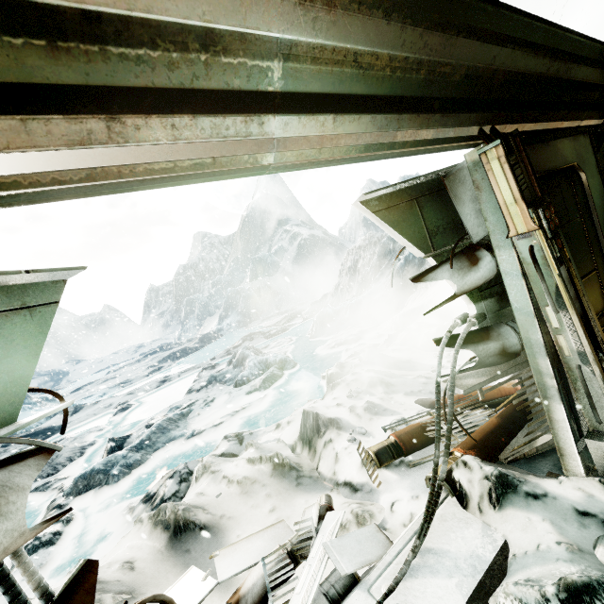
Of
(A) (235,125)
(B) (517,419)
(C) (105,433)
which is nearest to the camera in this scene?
(A) (235,125)

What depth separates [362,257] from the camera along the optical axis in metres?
25.2

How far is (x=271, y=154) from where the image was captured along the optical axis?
118cm

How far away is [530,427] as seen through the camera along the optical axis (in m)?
2.98

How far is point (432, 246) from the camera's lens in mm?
2693

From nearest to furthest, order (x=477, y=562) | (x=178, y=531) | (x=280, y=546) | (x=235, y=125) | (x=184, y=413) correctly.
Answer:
(x=235, y=125) < (x=477, y=562) < (x=280, y=546) < (x=178, y=531) < (x=184, y=413)

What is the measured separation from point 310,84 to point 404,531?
3.21 m

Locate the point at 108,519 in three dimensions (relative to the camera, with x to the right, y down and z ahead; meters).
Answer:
(-4.23, 4.74, 6.58)

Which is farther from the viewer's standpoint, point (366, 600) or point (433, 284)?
point (433, 284)

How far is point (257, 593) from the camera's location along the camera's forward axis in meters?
2.50

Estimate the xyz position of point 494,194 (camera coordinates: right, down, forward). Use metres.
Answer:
(1.41, -0.79, 2.22)

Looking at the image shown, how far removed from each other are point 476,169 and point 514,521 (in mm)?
2605

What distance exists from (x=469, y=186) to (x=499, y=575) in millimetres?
2813

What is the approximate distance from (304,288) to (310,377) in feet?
117

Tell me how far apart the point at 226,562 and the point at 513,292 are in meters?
3.53

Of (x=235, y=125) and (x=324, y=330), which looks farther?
(x=324, y=330)

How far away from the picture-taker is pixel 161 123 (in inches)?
35.8

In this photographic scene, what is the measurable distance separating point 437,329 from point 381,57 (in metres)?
6.76

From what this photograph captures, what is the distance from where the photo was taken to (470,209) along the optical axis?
255 centimetres

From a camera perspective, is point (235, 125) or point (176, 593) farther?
point (176, 593)

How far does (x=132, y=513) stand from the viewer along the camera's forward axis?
6.23 meters

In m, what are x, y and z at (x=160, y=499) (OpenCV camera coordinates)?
(-2.85, 3.99, 6.09)

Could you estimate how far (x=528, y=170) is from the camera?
206cm
